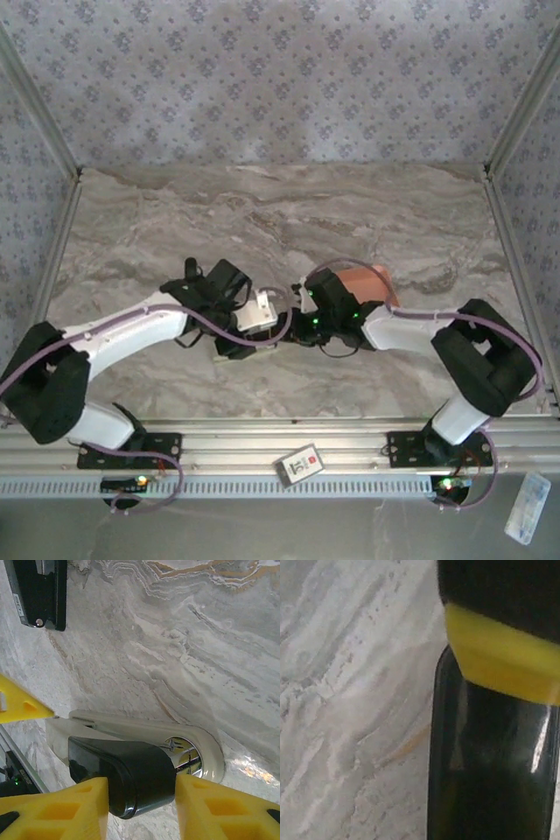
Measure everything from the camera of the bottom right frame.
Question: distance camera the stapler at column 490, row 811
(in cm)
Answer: ~10.7 cm

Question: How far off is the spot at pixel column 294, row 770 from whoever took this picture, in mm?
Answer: ~150 mm

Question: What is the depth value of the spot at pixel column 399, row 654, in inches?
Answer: ~5.8 in

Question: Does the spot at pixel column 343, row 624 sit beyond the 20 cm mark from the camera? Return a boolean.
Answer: false

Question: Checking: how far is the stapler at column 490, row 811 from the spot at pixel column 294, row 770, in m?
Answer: ~0.074 m

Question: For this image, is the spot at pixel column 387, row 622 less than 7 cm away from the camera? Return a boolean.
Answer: false

